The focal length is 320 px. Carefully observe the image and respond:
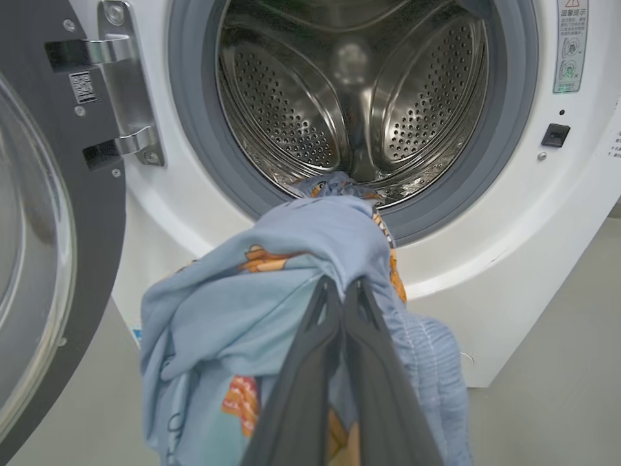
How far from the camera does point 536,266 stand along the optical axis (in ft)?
1.107

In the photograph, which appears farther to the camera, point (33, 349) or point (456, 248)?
point (456, 248)

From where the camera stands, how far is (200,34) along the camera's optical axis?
254 millimetres

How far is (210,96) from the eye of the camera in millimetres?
296

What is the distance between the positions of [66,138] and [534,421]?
691 millimetres

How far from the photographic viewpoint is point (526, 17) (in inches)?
8.53

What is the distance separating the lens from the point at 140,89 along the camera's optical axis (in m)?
0.279

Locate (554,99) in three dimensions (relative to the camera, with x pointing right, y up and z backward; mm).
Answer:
(216, 119, -250)

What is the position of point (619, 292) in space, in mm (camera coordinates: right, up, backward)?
(781, -155, -696)

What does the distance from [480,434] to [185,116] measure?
581mm

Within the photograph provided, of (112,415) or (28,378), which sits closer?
(28,378)

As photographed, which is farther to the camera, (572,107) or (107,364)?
(107,364)

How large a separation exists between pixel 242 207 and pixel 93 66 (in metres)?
0.168

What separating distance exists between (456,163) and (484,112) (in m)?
0.063

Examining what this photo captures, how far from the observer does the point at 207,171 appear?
327 mm

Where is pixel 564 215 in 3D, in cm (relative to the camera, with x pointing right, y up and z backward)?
(26.3, 1.7, -29.5)

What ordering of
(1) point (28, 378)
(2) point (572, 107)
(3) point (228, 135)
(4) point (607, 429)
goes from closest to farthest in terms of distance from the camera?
(1) point (28, 378), (2) point (572, 107), (3) point (228, 135), (4) point (607, 429)

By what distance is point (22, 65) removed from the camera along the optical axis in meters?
0.192

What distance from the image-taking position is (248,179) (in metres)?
0.348

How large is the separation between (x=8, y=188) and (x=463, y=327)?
0.464m

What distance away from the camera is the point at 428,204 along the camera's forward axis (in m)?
0.339

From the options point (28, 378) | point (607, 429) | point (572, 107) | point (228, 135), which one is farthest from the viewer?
point (607, 429)

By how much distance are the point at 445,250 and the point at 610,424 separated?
468mm
